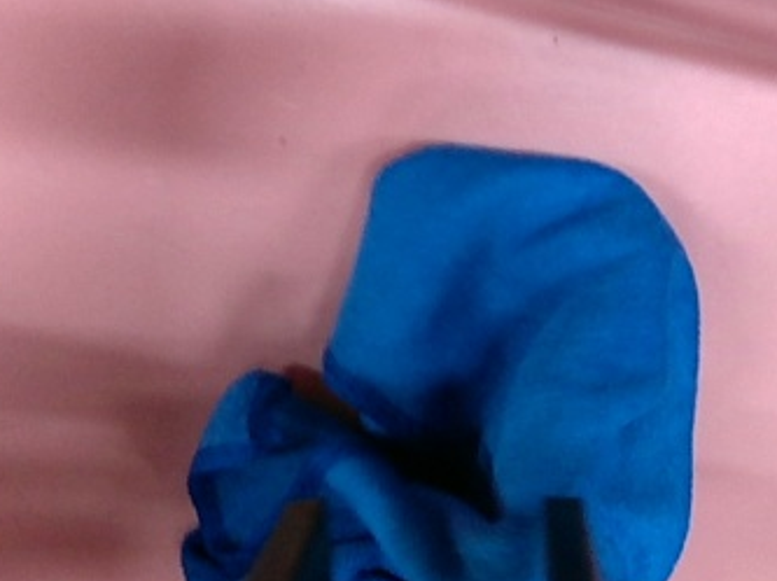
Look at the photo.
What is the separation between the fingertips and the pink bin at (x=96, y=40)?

~5.0 inches.

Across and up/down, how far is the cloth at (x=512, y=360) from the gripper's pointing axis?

Right by 0.6 inches and up by 0.9 inches.

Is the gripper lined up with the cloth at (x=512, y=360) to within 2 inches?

Yes.

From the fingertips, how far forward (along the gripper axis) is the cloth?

~1.6 inches.

